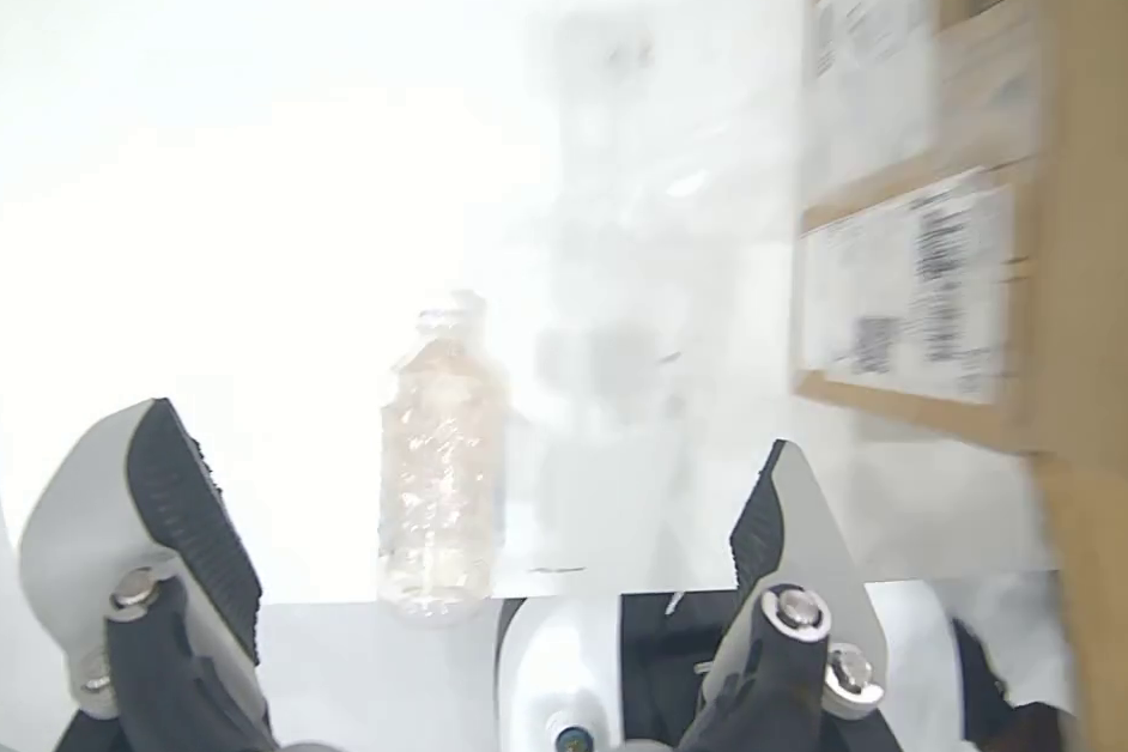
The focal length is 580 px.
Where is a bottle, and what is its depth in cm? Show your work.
Pixel: (438, 465)
Opposite edges: (438, 615), (448, 297)
Size in the image = √((448 - 438)² + (615 - 297)²) = 318 px
Actual size ≈ 17.7 cm
Distance = focal length · actual size / size in the image = 580 · 17.7 / 318 = 32.3 cm
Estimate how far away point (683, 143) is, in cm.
31.5
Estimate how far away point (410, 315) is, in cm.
33.6
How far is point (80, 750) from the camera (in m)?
0.078
